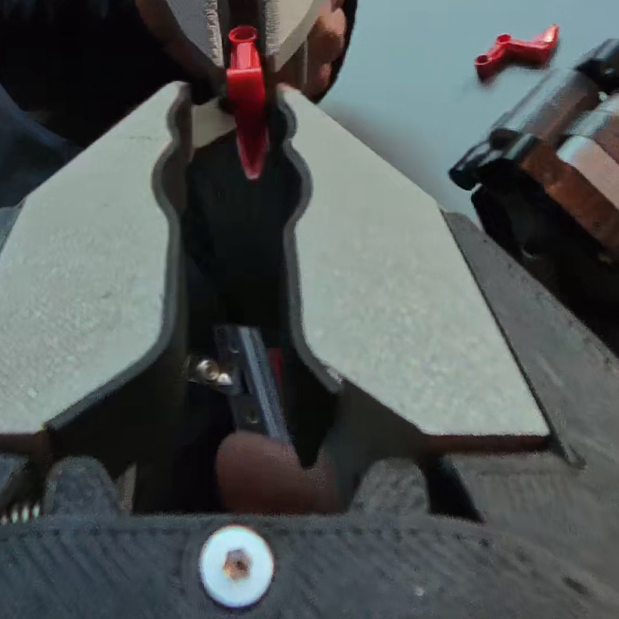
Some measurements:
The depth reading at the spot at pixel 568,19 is 0.271 metres.
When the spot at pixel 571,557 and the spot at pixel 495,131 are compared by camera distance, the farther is the spot at pixel 495,131.
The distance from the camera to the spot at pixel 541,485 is 0.070 metres.
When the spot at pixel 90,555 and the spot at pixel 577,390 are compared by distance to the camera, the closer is the spot at pixel 90,555.
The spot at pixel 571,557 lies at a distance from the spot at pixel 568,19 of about 0.276 metres.
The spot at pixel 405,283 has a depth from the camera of 0.086 metres.
